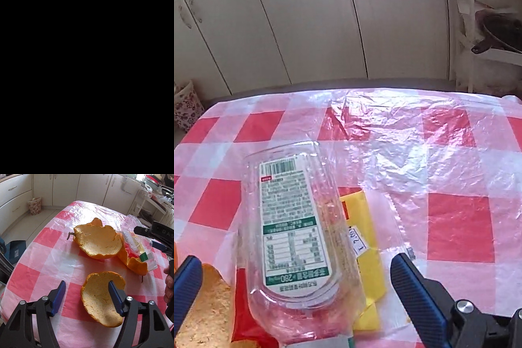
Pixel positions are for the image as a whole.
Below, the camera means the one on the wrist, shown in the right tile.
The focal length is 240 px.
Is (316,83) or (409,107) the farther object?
(316,83)

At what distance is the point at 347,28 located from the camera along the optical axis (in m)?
0.85

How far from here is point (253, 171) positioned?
130mm

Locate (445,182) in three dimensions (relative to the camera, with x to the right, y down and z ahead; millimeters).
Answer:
(83, 5, 193)

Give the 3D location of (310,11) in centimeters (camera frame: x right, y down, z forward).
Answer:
(-11.4, -65.3, 80.9)

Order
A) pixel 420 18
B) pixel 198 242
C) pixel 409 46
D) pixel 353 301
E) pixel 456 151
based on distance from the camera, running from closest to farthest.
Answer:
pixel 353 301
pixel 198 242
pixel 456 151
pixel 420 18
pixel 409 46

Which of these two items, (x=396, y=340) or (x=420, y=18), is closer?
(x=396, y=340)

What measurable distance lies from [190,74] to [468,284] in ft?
4.75

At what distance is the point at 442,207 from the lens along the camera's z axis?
0.586ft

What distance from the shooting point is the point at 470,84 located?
2.415 feet

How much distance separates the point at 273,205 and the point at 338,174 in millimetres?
100

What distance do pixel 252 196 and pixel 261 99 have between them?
24.4 centimetres

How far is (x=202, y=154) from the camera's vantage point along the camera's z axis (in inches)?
10.27

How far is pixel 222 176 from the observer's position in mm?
231

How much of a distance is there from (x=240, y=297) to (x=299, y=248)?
0.230 feet

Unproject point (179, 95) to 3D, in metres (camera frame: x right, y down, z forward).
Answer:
(-0.829, -0.425, 0.972)

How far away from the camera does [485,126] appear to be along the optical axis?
230mm

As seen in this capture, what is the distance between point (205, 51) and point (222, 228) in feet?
3.86

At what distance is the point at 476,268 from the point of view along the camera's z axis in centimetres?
14.3

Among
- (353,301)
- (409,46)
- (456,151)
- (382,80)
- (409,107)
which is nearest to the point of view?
(353,301)

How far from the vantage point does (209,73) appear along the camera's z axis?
105.7cm

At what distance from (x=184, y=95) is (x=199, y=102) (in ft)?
0.40

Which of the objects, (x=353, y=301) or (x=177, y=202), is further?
(x=177, y=202)
